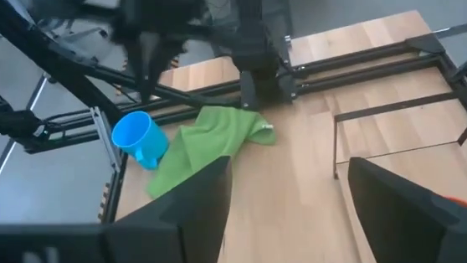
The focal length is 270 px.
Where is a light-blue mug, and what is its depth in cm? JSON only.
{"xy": [149, 146], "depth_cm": 54.7}
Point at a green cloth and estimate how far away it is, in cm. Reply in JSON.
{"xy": [225, 126], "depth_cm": 58.1}
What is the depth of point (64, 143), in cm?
69.0
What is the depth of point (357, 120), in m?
0.551
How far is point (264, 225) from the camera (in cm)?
47.6
